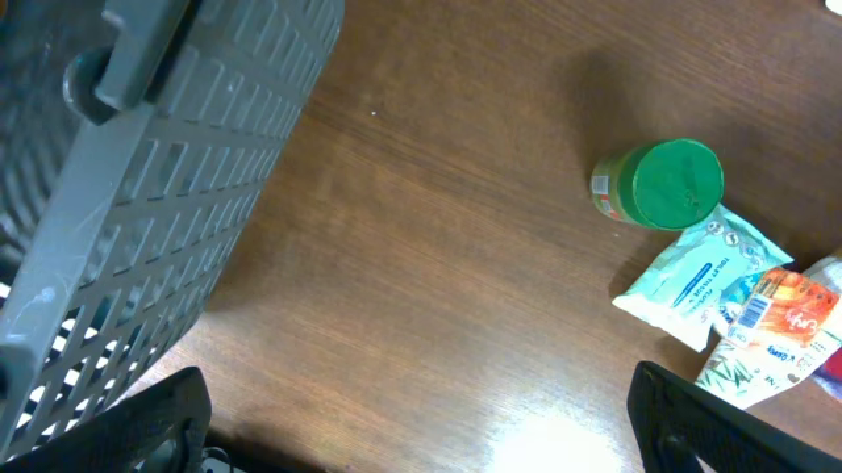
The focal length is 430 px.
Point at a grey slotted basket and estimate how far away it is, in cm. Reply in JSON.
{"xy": [167, 168], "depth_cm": 17.5}
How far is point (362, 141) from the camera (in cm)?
38.0
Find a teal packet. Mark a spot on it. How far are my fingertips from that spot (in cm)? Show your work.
Where the fingertips would meet: pixel (418, 388), depth: about 9.5 cm
Teal packet: pixel (720, 251), depth: about 34.6 cm
Ahead = object depth - fingertip depth = 34.6 - 9.5 = 25.1 cm
Right of the fingertips: about 24.4 cm
Down from the fingertips: about -2.2 cm
Straight-line distance = sqrt(ahead^2 + right^2 + down^2) = sqrt(25.1^2 + 24.4^2 + (-2.2)^2) = 35.1 cm
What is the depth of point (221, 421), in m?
0.418
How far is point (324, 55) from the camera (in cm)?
33.6
